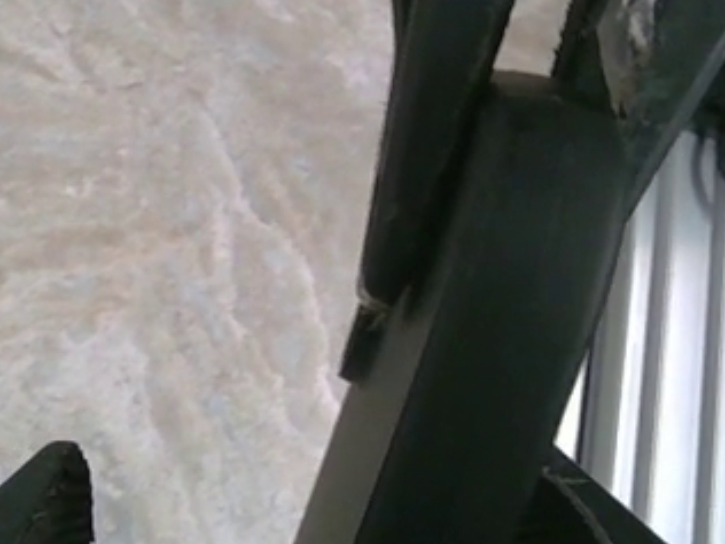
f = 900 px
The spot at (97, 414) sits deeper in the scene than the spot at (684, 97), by 223mm.
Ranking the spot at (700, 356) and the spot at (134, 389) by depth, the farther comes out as the spot at (700, 356).
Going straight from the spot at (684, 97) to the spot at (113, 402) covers 259mm.
